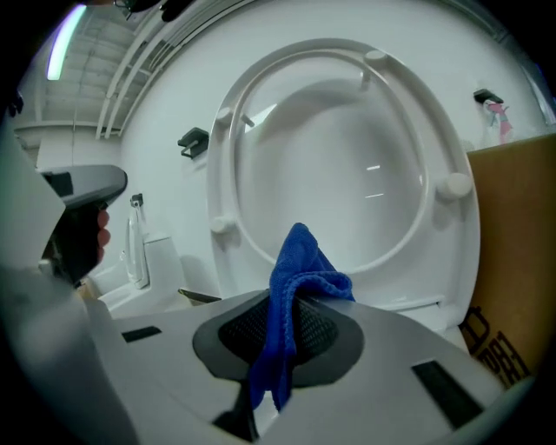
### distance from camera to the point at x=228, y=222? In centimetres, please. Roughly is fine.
About 20 cm.

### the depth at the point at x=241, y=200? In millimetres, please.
About 264 mm.

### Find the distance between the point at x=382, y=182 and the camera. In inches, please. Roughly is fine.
About 6 in.

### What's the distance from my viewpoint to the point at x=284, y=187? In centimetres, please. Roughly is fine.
About 22 cm.

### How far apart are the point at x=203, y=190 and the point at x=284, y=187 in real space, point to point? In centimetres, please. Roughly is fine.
About 67 cm.

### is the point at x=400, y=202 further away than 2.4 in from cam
Yes.

